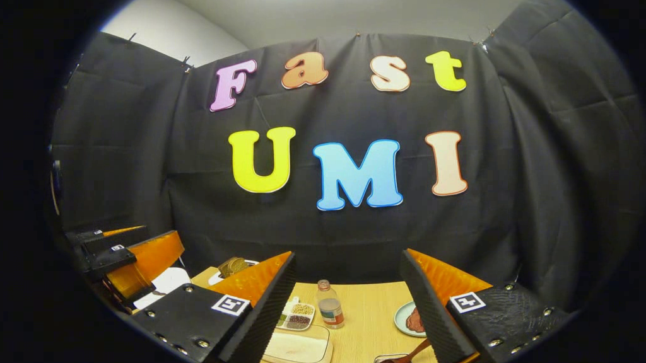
Operator: What's the camera depth reading for the spot at (470, 69)? A rough figure will do. Tell me briefly.
Robot: About 75 centimetres.
Operator: I want to know how far the spot at (431, 244) is from the camera. A rough figure will do. Tell me briefly.
Robot: 75 centimetres, roughly.
Operator: Do you think the spot at (421, 115) or the spot at (277, 67) is closer to the camera? Tell me briefly.
Robot: The spot at (421, 115) is nearer the lens.
Operator: The spot at (333, 126) and the spot at (212, 132): distance? A rough figure will do. Tell me briefly.
Robot: Around 62 centimetres.
